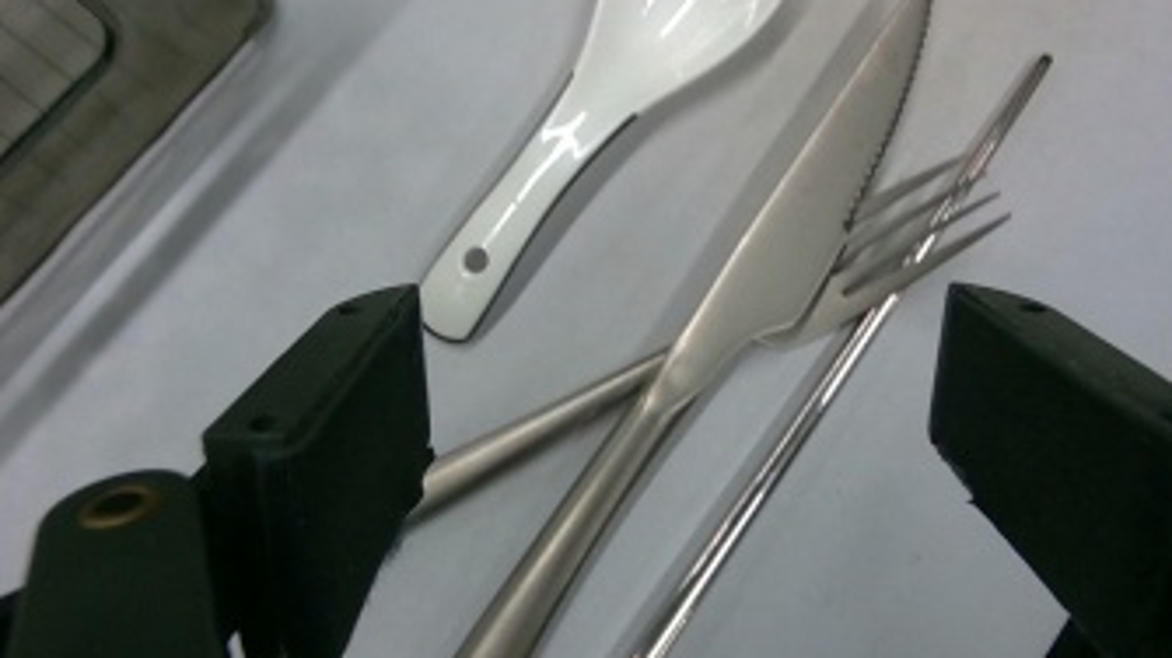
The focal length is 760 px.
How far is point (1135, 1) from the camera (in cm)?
20.1
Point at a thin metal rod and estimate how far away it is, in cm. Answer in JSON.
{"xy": [676, 607], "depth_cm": 17.0}
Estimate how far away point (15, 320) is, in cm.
17.8
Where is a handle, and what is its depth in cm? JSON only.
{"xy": [467, 278], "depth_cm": 18.1}
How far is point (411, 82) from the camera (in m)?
0.192
